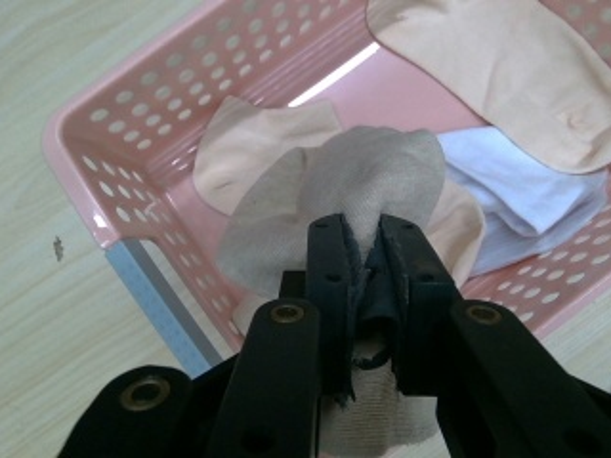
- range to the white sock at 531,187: 0.231 m
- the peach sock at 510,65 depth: 0.256 m
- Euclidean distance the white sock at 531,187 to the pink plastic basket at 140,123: 0.223 m
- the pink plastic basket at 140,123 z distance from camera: 0.231 m
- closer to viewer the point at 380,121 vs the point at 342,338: the point at 342,338
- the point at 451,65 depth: 0.261 m
